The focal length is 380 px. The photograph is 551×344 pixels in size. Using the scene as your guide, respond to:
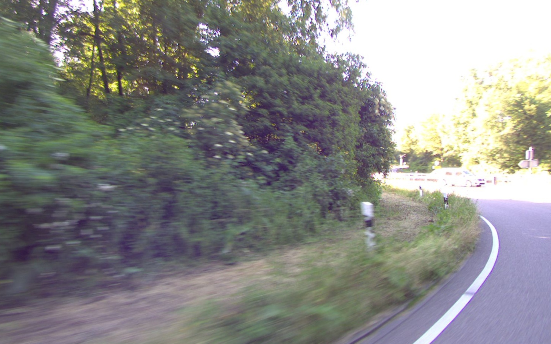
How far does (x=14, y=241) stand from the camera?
4.83 m

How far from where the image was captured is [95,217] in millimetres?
5856

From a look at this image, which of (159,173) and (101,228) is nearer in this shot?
(101,228)

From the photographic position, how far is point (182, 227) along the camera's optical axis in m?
6.88

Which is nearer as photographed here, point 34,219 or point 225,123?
point 34,219

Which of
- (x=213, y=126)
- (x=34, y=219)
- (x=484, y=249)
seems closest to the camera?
(x=34, y=219)

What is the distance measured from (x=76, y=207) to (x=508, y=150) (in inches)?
2875

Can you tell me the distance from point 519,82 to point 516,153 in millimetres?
21281

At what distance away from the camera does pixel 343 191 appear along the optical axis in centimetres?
1295

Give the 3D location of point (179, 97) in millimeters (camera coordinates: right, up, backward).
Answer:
(-3298, 2450, -12666)

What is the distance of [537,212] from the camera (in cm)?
1631

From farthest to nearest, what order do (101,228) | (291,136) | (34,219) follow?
(291,136)
(101,228)
(34,219)

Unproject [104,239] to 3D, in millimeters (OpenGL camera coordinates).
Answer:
(-2775, -1051, -5854)

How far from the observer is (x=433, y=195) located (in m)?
20.7

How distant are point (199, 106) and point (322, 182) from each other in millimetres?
4542

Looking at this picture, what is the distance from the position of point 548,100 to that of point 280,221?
83745 mm

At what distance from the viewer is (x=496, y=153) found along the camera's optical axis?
72.6 m

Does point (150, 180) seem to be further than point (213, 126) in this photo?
No

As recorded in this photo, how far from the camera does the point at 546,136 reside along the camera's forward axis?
6828 cm

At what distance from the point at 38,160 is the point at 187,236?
9.81 feet

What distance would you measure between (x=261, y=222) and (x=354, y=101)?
8469 millimetres

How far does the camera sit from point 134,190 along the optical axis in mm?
6633

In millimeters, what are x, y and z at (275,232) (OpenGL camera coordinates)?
(-21, -1378, -8860)
